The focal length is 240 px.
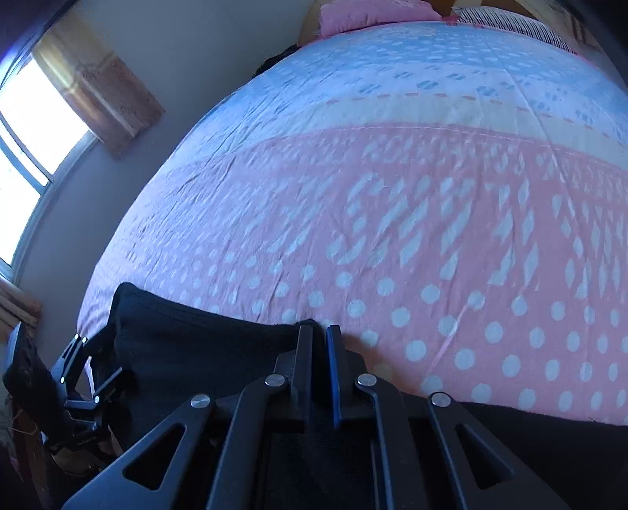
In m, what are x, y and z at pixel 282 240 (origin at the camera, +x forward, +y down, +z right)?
(0.167, -0.020, -0.024)

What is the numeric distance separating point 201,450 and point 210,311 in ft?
0.420

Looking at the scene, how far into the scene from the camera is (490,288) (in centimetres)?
9.8

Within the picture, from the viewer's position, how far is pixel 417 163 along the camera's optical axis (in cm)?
15.3

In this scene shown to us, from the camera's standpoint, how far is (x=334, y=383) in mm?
76

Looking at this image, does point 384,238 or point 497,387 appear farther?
point 384,238

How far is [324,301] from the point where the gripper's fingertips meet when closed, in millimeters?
20

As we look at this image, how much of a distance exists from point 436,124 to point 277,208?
158 mm

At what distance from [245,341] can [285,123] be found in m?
0.271

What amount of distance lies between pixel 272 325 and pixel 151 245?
0.244 m

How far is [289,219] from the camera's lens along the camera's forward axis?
175 millimetres

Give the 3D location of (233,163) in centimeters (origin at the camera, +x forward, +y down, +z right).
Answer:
(26.9, -13.3, -10.4)

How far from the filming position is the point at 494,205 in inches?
4.52

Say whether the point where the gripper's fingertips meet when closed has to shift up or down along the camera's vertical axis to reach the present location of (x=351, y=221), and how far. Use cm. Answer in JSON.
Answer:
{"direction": "up", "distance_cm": 6.7}

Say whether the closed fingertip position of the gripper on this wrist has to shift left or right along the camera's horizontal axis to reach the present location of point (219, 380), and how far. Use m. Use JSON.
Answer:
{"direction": "left", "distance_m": 0.057}

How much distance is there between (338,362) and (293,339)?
3.9cm

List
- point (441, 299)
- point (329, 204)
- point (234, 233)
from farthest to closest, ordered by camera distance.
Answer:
point (234, 233), point (329, 204), point (441, 299)

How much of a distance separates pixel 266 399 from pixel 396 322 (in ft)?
0.240

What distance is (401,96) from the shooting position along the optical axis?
0.205m

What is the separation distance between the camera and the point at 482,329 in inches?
3.59

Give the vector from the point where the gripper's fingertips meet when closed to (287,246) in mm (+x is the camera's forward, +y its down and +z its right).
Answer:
(33, -52, -21)

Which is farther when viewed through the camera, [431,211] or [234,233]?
[234,233]

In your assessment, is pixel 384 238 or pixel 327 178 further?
pixel 327 178

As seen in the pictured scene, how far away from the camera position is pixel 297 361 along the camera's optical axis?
0.090m

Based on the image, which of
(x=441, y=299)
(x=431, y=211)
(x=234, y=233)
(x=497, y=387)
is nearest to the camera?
(x=497, y=387)

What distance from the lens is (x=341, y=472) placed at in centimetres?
7.6

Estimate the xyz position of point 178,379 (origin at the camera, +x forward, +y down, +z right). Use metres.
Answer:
(0.130, 0.074, -0.092)
